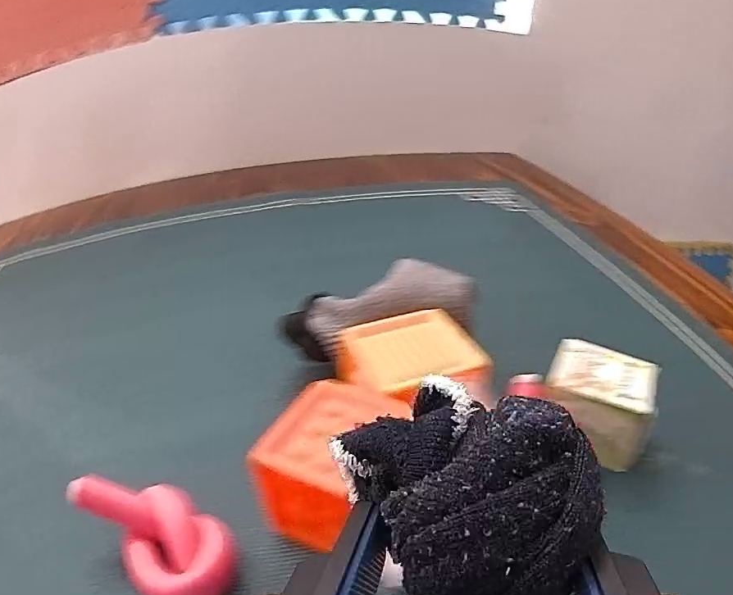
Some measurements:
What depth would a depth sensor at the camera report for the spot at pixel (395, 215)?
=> Roughly 54 cm from the viewpoint.
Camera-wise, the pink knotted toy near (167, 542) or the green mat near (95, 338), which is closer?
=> I'd say the pink knotted toy.
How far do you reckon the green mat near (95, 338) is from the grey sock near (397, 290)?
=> Just about 24 cm.
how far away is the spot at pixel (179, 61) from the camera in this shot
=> About 67 cm.
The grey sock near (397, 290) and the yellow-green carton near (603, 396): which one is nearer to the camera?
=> I'd say the yellow-green carton.
